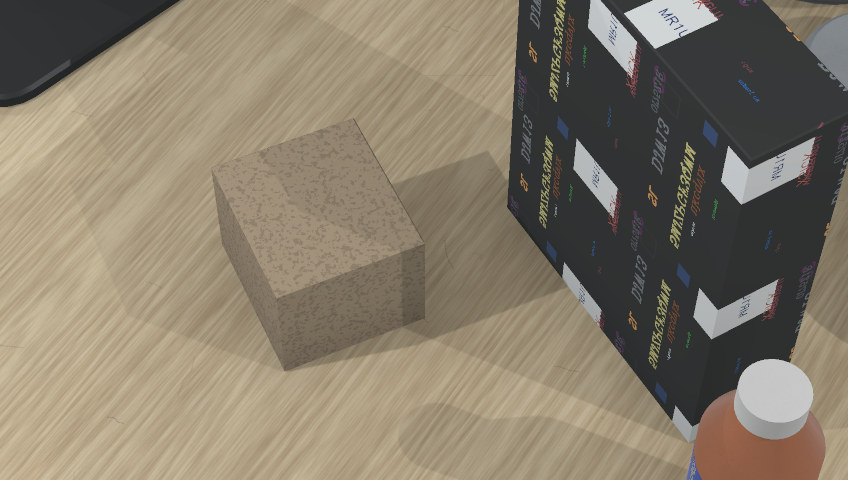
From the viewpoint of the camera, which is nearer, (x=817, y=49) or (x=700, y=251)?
(x=700, y=251)

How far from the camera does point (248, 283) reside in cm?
92.9

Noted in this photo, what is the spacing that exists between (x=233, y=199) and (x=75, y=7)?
0.210m

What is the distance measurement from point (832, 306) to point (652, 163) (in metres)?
0.187

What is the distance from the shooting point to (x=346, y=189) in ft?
2.970

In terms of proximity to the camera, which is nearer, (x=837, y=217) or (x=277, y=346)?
(x=277, y=346)

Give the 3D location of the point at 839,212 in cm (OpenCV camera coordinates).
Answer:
(21.4, -1.4, 97.8)

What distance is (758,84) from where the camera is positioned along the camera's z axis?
74.7 cm

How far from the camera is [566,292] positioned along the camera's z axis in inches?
37.31

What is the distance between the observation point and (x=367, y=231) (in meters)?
0.891

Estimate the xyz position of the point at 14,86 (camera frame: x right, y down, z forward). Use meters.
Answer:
(-0.219, -0.082, 1.015)

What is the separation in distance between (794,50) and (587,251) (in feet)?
0.603

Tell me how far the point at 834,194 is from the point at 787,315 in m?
0.083

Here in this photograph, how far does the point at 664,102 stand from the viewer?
76.9cm

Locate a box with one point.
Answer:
(320,243)

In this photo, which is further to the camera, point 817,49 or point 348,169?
point 817,49

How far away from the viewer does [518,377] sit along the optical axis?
918mm

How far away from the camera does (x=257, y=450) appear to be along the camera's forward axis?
0.894 meters
